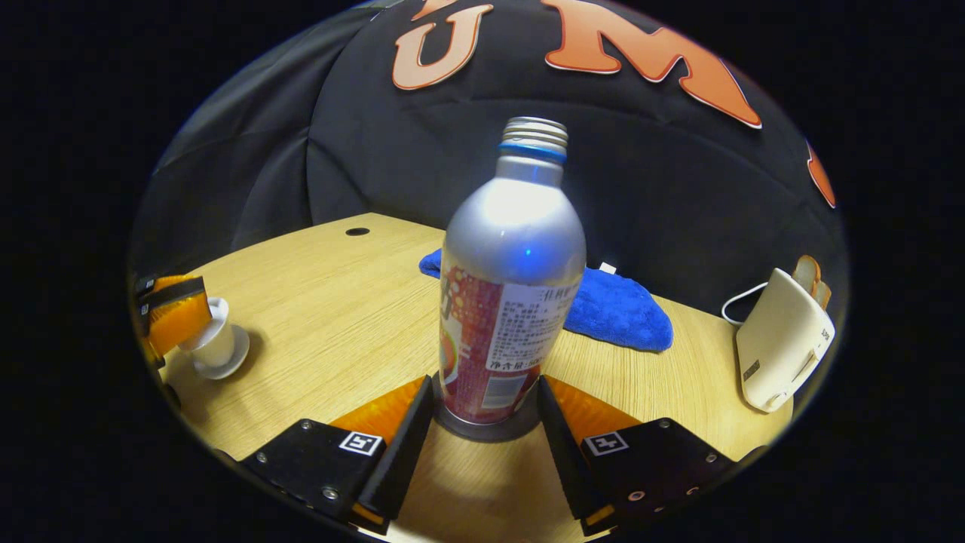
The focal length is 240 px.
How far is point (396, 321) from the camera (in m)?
0.22
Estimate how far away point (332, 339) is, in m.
0.18
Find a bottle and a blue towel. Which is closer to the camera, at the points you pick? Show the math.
Bottle: pixel (514, 246), depth ~ 7.4 cm
Blue towel: pixel (618, 315), depth ~ 24.1 cm
Compare the depths: 7.4 < 24.1
Answer: bottle
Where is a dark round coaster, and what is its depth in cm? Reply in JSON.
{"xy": [507, 431], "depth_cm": 12.9}
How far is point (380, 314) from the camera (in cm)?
22.6
